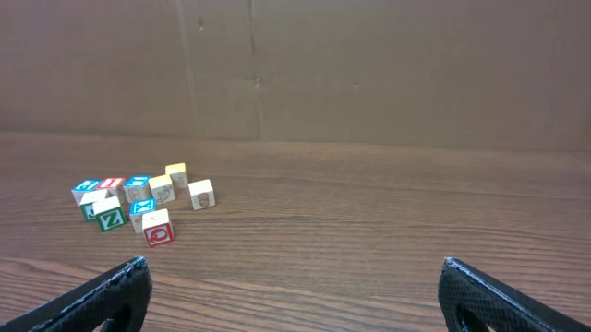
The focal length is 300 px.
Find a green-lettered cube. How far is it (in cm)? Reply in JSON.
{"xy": [109, 216], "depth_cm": 38.7}
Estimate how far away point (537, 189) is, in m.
0.452
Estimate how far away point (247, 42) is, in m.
0.563
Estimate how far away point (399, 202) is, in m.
0.432
